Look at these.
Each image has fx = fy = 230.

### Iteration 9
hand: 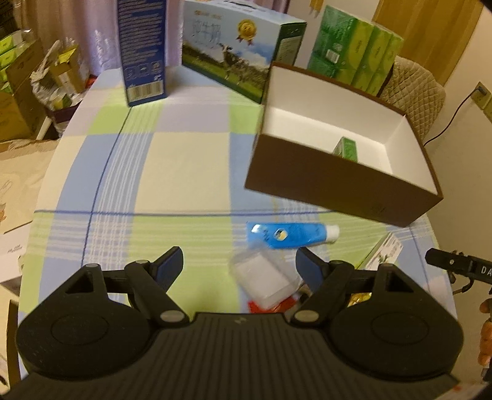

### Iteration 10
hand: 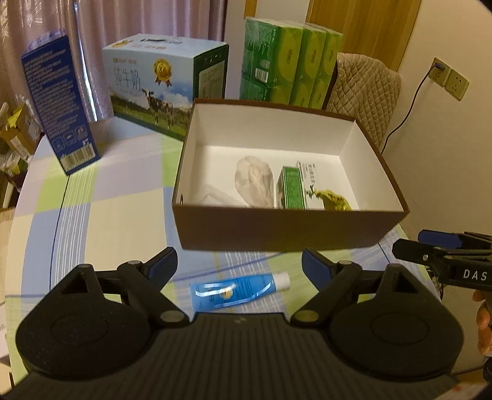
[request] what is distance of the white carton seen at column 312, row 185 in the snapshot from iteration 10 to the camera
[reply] about 41.3cm
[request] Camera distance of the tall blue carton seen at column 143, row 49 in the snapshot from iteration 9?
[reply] about 34.2cm
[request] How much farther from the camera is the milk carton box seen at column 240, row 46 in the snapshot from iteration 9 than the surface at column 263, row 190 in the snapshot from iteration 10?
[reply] 6.0cm
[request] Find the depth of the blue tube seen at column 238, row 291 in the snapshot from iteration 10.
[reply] about 30.1cm
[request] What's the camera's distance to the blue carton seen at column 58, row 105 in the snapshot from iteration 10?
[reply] about 28.7cm
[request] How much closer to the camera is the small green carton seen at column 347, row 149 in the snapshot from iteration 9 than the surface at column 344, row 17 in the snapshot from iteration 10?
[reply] 9.5cm
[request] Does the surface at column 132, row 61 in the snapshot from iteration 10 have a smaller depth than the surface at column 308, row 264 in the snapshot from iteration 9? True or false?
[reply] false
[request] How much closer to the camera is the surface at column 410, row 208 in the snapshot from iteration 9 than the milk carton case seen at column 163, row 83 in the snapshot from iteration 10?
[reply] 6.9cm
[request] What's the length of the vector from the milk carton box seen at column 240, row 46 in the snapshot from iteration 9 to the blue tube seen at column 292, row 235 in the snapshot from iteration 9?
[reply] about 39.6cm
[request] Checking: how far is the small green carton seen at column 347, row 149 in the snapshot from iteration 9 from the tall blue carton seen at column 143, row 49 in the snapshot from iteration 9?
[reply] about 42.8cm
